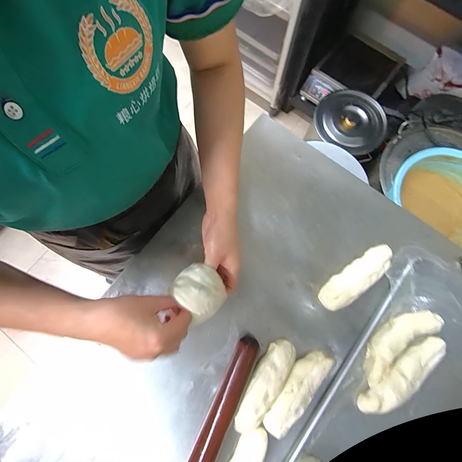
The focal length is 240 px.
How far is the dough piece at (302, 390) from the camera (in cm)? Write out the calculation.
Endpoints: (321, 351), (269, 434)
Actual size ≈ 16.3 cm
Apparent size = √((321 − 269)² + (434 − 351)²) = 98 px
Distance = focal length × actual size / apparent size = 240 × 16.3 / 98 = 39.9 cm
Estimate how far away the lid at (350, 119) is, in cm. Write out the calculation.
Endpoints: (314, 123), (387, 123)
Actual size ≈ 32.6 cm
Apparent size = 387 − 314 = 73 px
Distance = focal length × actual size / apparent size = 240 × 32.6 / 73 = 107.2 cm
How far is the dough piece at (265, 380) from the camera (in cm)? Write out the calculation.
Endpoints: (285, 339), (244, 432)
Actual size ≈ 17.1 cm
Apparent size = √((285 − 244)² + (432 − 339)²) = 102 px
Distance = focal length × actual size / apparent size = 240 × 17.1 / 102 = 40.2 cm
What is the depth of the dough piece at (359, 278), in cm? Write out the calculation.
Endpoints: (322, 305), (390, 248)
Actual size ≈ 16.4 cm
Apparent size = √((390 − 322)² + (305 − 248)²) = 89 px
Distance = focal length × actual size / apparent size = 240 × 16.4 / 89 = 44.2 cm
